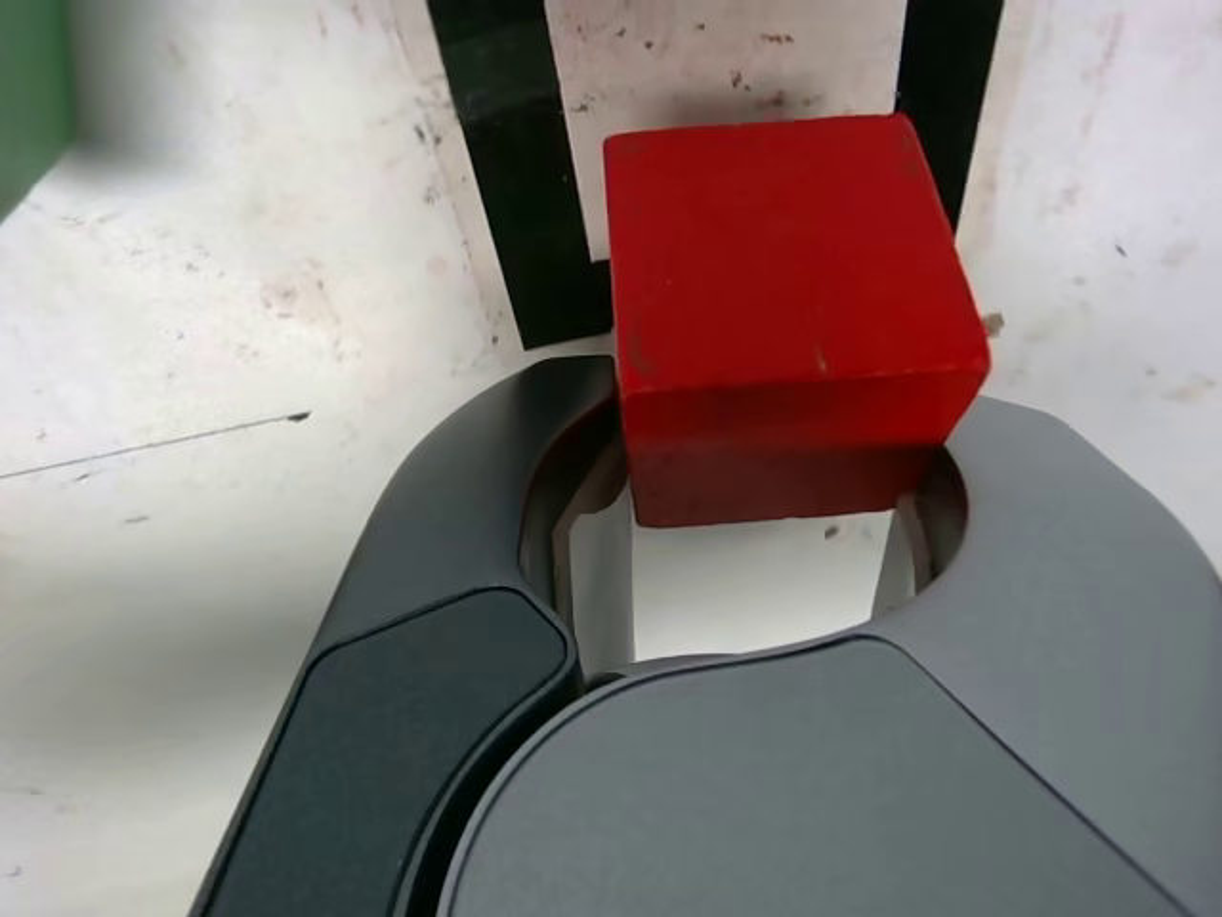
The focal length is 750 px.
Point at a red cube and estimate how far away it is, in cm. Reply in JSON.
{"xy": [799, 335], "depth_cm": 8.1}
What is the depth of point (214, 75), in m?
0.119
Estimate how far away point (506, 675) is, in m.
0.068
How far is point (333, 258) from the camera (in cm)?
14.4
